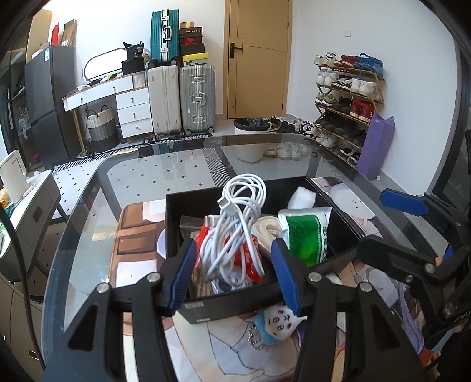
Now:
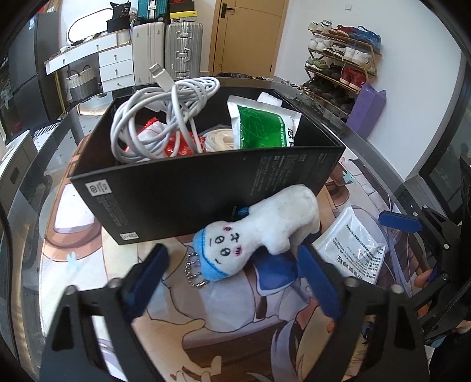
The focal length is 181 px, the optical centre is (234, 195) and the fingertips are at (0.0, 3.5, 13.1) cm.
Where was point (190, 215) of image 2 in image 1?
[250, 302]
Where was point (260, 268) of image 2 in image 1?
[301, 331]
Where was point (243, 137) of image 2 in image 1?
[292, 245]
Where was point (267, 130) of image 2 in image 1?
[307, 233]
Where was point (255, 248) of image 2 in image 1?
[299, 322]
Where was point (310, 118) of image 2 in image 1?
[338, 212]
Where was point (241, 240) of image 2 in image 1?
[291, 319]
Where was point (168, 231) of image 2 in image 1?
[233, 313]
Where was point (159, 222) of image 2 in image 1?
[228, 311]
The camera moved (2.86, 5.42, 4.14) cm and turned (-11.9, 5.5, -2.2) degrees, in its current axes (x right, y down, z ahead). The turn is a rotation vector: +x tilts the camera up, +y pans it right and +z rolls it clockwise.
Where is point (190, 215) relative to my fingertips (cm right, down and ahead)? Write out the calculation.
In image 1: (250, 302)
Lens distortion: too large to triangulate
Estimated depth ≈ 11.6 cm
Right of the camera = (x − centre x) × depth / focal length = (190 − 234) × 11.6 / 181 = -2.8 cm
Down from the camera = (y − centre y) × depth / focal length = (215 − 195) × 11.6 / 181 = 1.3 cm
From the fingertips = (right, down, depth) − fingertips = (-2.8, 1.3, 11.6) − (0.0, 3.5, 13.1) = (-2.8, -2.2, -1.5) cm
Between the fingers? no
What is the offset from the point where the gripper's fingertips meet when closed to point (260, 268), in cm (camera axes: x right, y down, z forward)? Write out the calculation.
In image 1: (301, 331)
Lens distortion: too large to triangulate
Estimated depth ≈ 12.5 cm
Right of the camera ≈ 1.9 cm
Down from the camera ≈ 5.4 cm
From the fingertips = (right, down, depth) − fingertips = (1.9, 5.4, 12.5) − (0.0, 3.5, 13.1) = (1.9, 1.9, -0.6) cm
Between the fingers? maybe
